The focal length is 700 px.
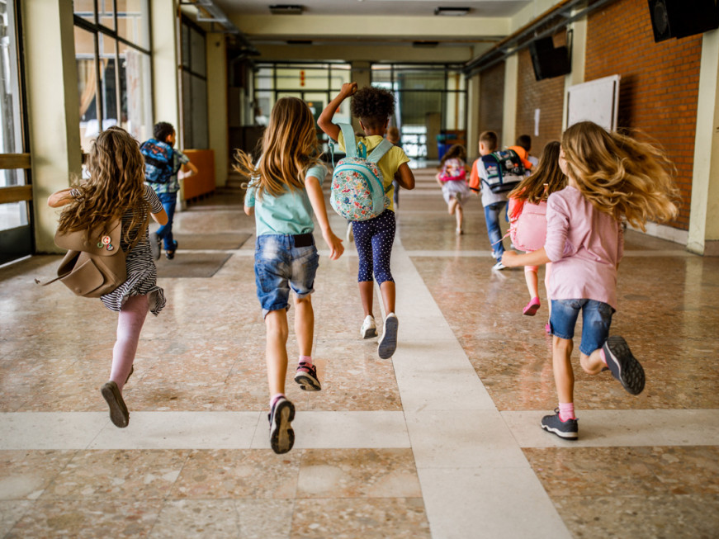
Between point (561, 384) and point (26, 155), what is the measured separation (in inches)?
260

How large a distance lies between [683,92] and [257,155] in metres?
7.07

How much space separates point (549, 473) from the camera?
2646mm

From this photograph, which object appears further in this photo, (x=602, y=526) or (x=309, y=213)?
(x=309, y=213)

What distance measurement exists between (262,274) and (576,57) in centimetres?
1162

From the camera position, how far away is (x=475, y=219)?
38.7ft

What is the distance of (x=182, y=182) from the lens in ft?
44.5

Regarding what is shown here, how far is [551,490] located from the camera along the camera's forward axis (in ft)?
8.24

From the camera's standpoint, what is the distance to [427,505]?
2.41 metres

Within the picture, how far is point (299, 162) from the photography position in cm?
296

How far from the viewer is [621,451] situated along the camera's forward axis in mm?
2828

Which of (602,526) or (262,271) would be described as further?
(262,271)

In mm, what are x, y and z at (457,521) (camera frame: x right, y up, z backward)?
(323, -826, -2300)

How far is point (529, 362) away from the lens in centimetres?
406

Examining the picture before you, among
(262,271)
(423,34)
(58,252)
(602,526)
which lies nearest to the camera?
(602,526)

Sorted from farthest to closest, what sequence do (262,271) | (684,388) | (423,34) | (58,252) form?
1. (423,34)
2. (58,252)
3. (684,388)
4. (262,271)

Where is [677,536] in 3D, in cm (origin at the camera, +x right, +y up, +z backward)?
(101, -84, -221)

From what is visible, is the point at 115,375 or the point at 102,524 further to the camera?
the point at 115,375

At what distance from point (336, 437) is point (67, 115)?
6132 mm

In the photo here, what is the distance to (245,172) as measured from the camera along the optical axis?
318 centimetres

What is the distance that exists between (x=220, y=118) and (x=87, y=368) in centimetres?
1508

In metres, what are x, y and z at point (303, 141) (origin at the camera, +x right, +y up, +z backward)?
(-0.24, 0.54, -2.98)

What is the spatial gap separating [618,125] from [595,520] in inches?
380
